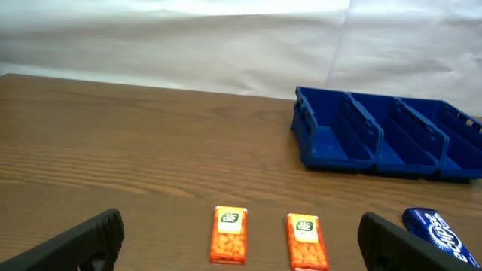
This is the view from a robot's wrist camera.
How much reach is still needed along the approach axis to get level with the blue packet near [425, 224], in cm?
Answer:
14.7
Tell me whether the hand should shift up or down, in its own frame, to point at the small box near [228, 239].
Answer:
down
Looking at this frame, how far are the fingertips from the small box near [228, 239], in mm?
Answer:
177
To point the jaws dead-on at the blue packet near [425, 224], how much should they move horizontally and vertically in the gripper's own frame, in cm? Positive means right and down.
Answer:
21.0, 14.1
